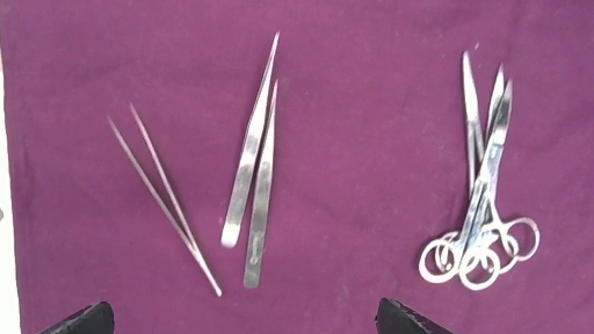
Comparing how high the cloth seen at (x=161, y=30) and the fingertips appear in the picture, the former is higher.
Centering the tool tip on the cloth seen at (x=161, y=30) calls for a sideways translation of 5 centimetres to the left.
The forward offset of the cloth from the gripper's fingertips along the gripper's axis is 18 centimetres.
